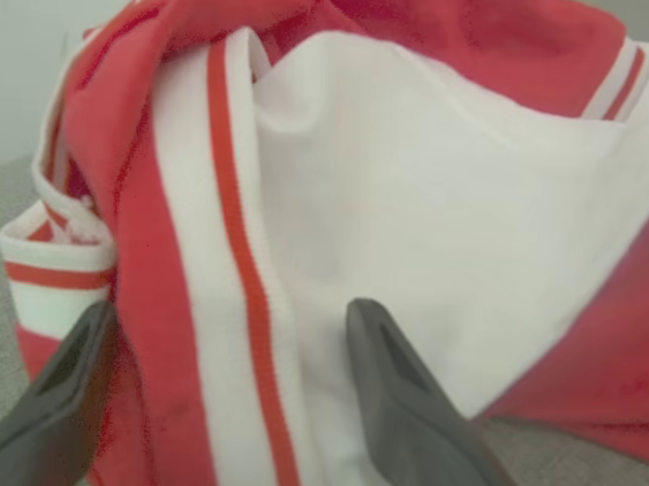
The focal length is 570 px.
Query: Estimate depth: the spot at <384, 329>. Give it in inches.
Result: approx. 3.9 inches
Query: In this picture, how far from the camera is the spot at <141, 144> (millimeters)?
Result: approx. 111 millimeters
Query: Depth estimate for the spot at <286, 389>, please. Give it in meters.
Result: approx. 0.095 meters
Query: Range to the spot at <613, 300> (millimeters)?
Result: approx. 147 millimeters
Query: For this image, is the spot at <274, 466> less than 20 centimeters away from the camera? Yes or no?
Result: yes
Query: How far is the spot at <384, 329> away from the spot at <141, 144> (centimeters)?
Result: approx. 6.1 centimeters
